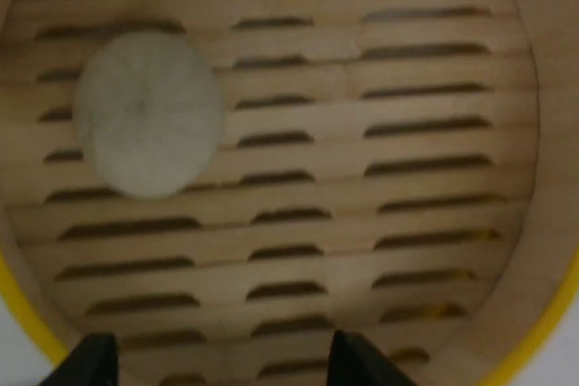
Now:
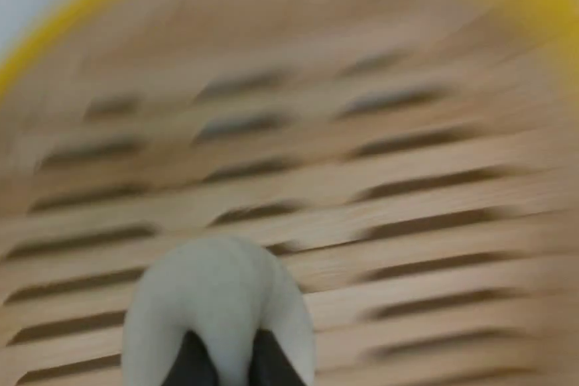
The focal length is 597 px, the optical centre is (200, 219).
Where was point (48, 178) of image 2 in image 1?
out of view
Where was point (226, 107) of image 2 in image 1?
out of view
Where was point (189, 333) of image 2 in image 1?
on the gripper
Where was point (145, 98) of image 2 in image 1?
out of view
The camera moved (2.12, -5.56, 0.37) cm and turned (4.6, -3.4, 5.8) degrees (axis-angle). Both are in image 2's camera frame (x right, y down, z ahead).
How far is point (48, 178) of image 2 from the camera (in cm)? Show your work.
In image 1: out of view, so can't triangulate
Depth: about 22.3 cm
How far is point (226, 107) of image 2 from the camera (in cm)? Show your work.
In image 1: out of view, so can't triangulate
Depth: about 22.4 cm
